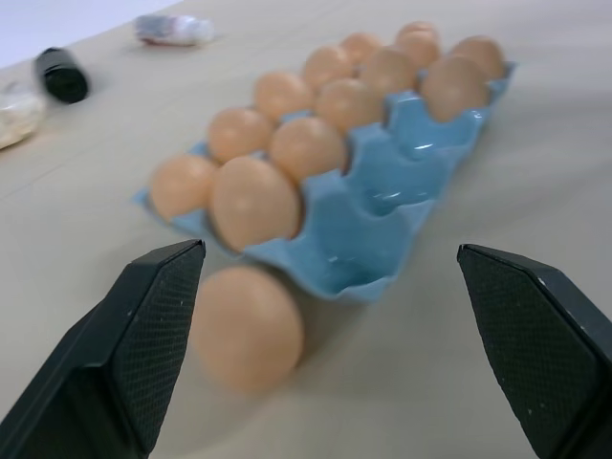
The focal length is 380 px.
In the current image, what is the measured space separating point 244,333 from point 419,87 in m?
0.200

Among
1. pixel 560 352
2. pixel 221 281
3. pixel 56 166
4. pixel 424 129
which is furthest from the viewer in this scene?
pixel 56 166

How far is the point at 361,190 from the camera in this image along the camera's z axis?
20.2 cm

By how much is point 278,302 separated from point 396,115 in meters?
0.142

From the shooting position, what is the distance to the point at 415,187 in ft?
0.651

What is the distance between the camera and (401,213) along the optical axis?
6.21 inches

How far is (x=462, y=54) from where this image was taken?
0.255 meters

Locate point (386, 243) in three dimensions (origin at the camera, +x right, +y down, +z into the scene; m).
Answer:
(0.035, 0.005, 0.164)

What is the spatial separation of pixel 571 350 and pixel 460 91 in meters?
0.203

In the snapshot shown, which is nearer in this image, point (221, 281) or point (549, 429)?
point (549, 429)

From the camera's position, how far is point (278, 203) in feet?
0.543

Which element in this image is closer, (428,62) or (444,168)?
(444,168)

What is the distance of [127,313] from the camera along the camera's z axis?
63 millimetres

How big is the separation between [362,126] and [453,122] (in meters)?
0.060

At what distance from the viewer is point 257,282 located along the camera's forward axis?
140 mm

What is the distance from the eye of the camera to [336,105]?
0.691 feet

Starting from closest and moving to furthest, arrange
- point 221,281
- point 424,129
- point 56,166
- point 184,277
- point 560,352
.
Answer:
point 560,352
point 184,277
point 221,281
point 424,129
point 56,166

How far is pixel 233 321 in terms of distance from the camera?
0.130 metres

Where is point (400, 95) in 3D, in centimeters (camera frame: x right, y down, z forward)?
(5.9, -8.5, 23.4)

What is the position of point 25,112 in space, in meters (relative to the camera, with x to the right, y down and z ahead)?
(-0.259, -0.110, 0.344)

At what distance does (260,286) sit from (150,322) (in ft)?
0.236

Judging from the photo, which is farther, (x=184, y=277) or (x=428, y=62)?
(x=428, y=62)

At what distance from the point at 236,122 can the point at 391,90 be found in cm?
10.3
